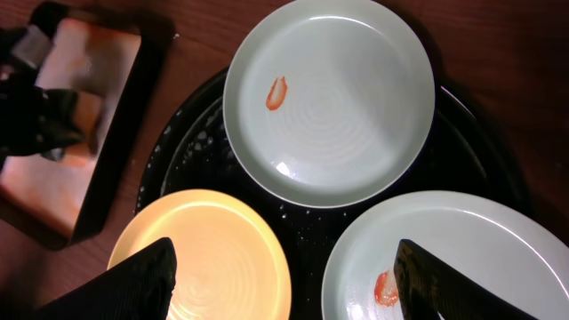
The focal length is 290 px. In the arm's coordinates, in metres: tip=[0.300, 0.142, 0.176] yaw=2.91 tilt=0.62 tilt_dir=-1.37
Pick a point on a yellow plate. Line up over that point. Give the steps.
Yellow plate: at (209, 258)
Going straight down, the gripper lands at: (338, 221)
Gap right in the image ~ -0.127 m
Gap up in the image ~ -0.040 m
Image right, in the arm's axes = (cos(yaw), sin(yaw)) = (cos(2.91), sin(2.91)) = (-0.973, 0.230)
Image up, in the arm's axes = (-sin(yaw), cos(yaw)) = (-0.230, -0.973)
Move = gap right * image right + gap up * image up = -0.127 * (-0.973, 0.230) + (-0.040) * (-0.230, -0.973) = (0.133, 0.010) m
Goal = tip + move = (0.300, 0.142) + (0.133, 0.010) = (0.433, 0.152) m
Distance to move = sqrt(0.133**2 + 0.010**2) = 0.133 m
Lined up already (within 0.02 m)? 0.133 >= 0.02, so no
